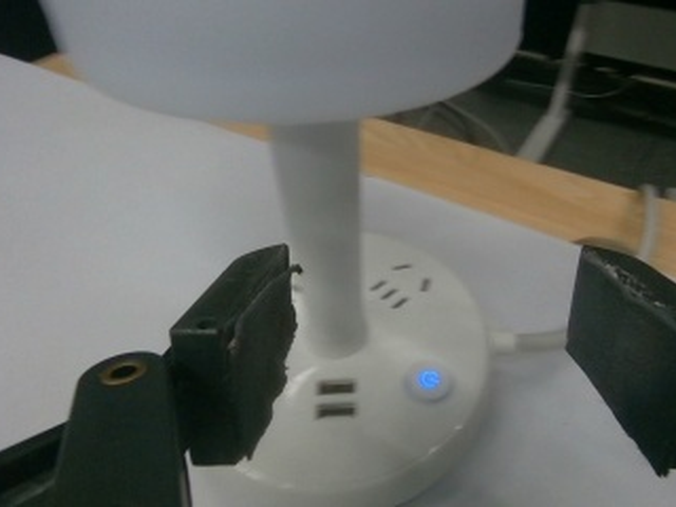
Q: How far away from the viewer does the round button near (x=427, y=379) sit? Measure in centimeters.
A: Approx. 16.0 cm.
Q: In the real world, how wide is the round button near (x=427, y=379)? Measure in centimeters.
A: Approx. 1.6 cm.
